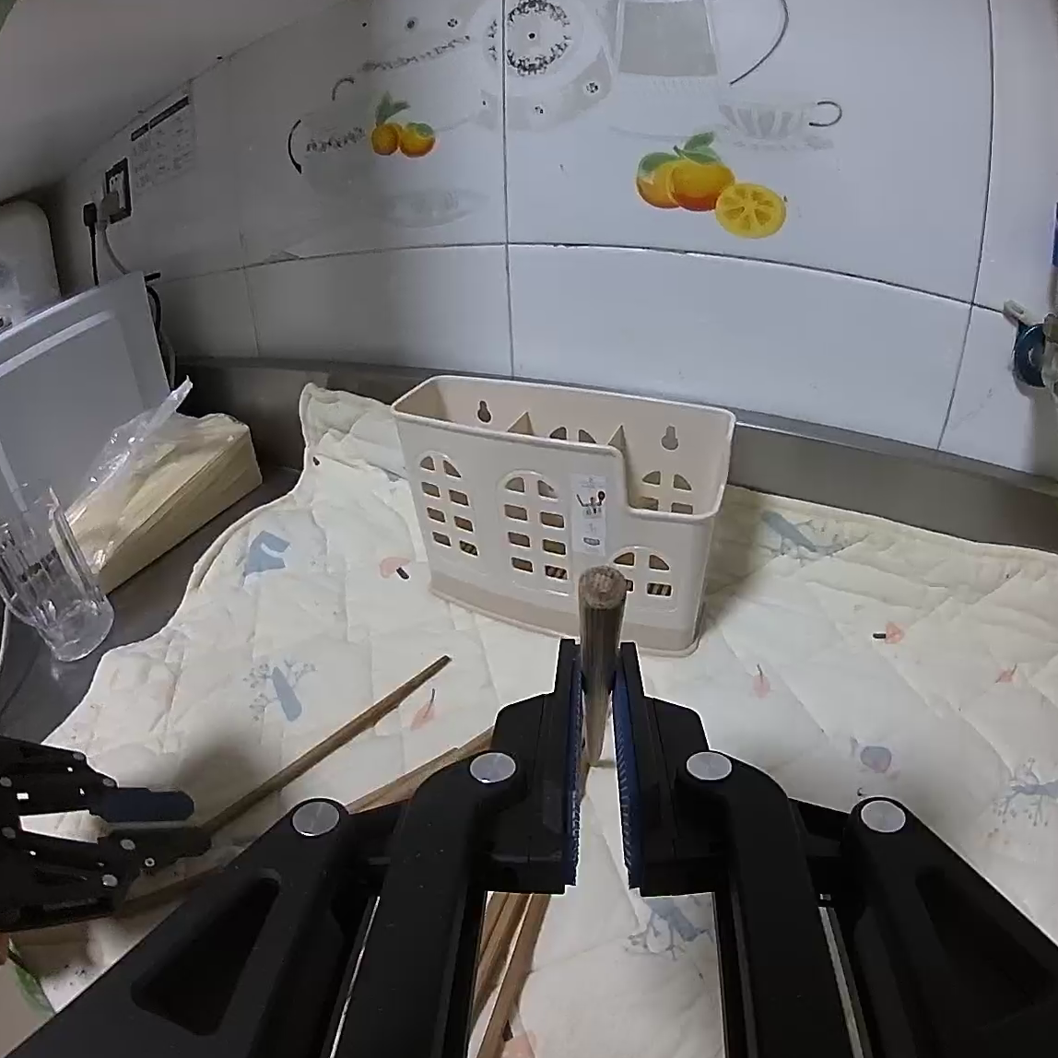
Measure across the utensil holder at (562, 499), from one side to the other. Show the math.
Actual size: about 15.7 cm
Edges: (533, 628), (566, 386)
Size in the image = sqrt((566 - 533)^2 + (628 - 386)^2) = 244 px
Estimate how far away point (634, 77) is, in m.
0.291
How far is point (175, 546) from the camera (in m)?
0.455
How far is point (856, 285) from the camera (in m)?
0.318
